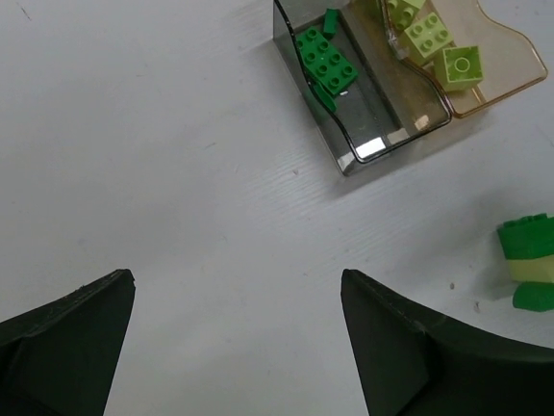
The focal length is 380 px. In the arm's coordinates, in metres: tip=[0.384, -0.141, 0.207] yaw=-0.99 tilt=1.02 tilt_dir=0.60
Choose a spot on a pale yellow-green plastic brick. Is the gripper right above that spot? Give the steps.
Pale yellow-green plastic brick: at (426, 38)
Where the gripper would land: (251, 283)
Gap right in the image ≈ 0.157 m
Gap up in the image ≈ 0.212 m
Image right, in the arm's axes = (cos(yaw), sin(yaw)) = (cos(-0.99), sin(-0.99)) = (0.549, -0.836)
Image up, in the arm's axes = (-sin(yaw), cos(yaw)) = (0.836, 0.549)
Move = gap right × image right + gap up × image up = 0.157 × (0.549, -0.836) + 0.212 × (0.836, 0.549) = (0.263, -0.015) m
New position = tip + move = (0.384, -0.141) + (0.263, -0.015) = (0.647, -0.156) m
Length of the move = √(0.263² + (-0.015)²) = 0.263 m
Lined up (within 0.02 m)? 0.263 ≥ 0.02, so no
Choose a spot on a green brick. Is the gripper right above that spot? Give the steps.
Green brick: at (459, 71)
Where the gripper would land: (251, 283)
Gap right in the image ≈ 0.183 m
Gap up in the image ≈ 0.180 m
Image right, in the arm's axes = (cos(yaw), sin(yaw)) = (cos(-0.99), sin(-0.99)) = (0.549, -0.836)
Image up, in the arm's axes = (-sin(yaw), cos(yaw)) = (0.836, 0.549)
Move = gap right × image right + gap up × image up = 0.183 × (0.549, -0.836) + 0.180 × (0.836, 0.549) = (0.251, -0.054) m
New position = tip + move = (0.384, -0.141) + (0.251, -0.054) = (0.635, -0.195) m
Length of the move = √(0.251² + (-0.054)²) = 0.257 m
Lined up (within 0.02 m)? 0.257 ≥ 0.02, so no
